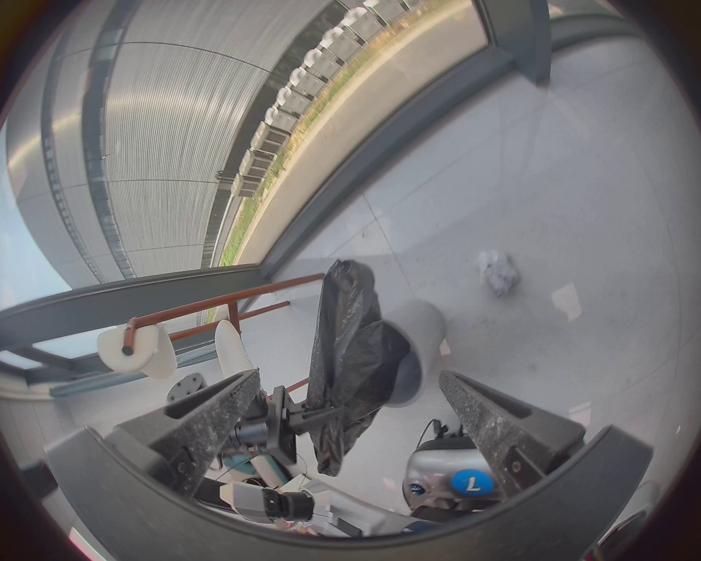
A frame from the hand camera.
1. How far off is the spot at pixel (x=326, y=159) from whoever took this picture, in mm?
555 mm
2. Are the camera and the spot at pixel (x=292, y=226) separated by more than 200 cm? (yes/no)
No
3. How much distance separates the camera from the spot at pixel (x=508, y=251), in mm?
360 mm
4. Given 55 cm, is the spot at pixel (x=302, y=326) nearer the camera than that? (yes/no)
No
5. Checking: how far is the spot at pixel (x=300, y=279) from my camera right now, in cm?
66.2 cm
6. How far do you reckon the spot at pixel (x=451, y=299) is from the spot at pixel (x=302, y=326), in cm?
69.4 cm
